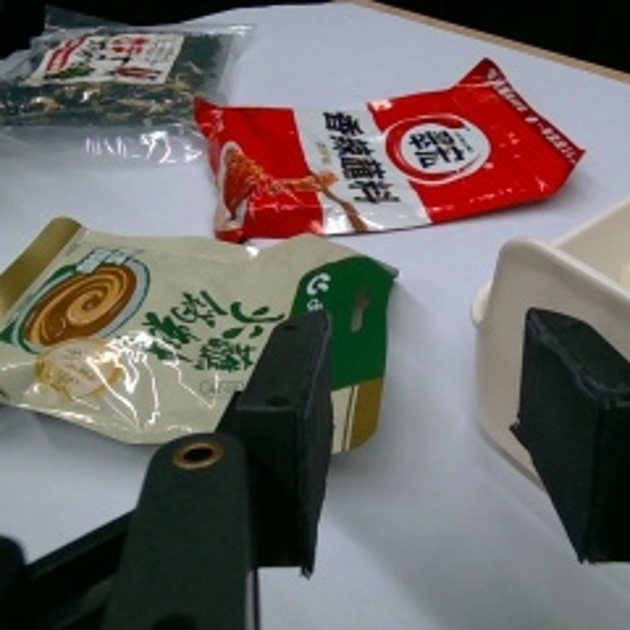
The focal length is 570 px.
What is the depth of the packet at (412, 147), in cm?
34.5
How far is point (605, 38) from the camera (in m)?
1.527
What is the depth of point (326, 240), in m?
0.276
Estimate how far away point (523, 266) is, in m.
0.140
